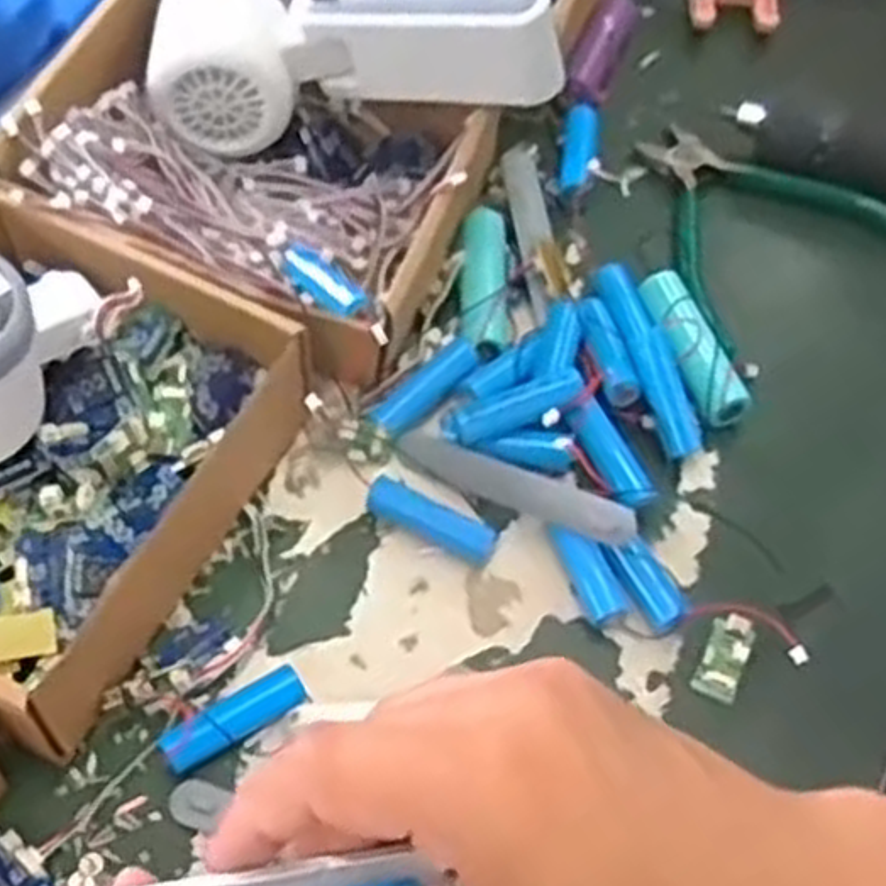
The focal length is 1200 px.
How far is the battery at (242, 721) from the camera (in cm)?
40.1
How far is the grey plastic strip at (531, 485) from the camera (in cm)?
44.1
